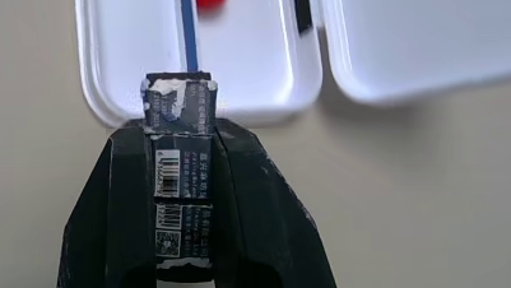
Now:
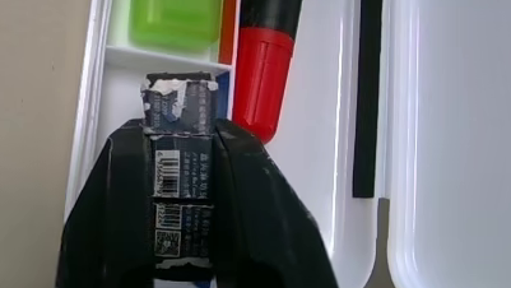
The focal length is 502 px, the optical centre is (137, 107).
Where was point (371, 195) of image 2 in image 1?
[311, 25]
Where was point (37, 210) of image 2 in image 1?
[59, 79]
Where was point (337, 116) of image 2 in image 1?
out of view
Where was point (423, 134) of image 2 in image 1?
out of view
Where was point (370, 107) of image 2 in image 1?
out of view
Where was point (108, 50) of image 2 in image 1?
out of view
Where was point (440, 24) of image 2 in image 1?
out of view
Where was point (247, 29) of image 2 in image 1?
out of view
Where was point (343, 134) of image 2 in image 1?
out of view
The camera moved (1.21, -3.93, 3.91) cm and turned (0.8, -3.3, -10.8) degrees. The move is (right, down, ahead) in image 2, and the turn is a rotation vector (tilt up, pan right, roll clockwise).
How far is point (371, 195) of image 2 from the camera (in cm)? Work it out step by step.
In image 1: (311, 25)
Lens distortion: small
Without the rotation = (311, 25) rotated by (-0.8, 3.3, 10.8) degrees = (356, 68)
Disparity in y = 68 - 195 = -127 px
Pixels from centre = 68 - 107 = -39 px
Depth = (focal length * move down - pixels from centre * move ahead) / disparity = (502 * (-3.93) - (-39) * 3.91) / (-127) = (-1972.86 - (-152.49)) / (-127) = -1820.37 / (-127) = 14.3 cm
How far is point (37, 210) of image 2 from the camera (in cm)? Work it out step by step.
In image 1: (59, 79)
Lens distortion: small
Without the rotation = (59, 79) rotated by (-0.8, 3.3, 10.8) degrees = (94, 75)
Disparity in y = 75 - 210 = -135 px
Pixels from centre = 75 - 107 = -32 px
Depth = (focal length * move down - pixels from centre * move ahead) / disparity = (502 * (-3.93) - (-32) * 3.91) / (-135) = (-1972.86 - (-125.12)) / (-135) = -1847.74 / (-135) = 13.7 cm
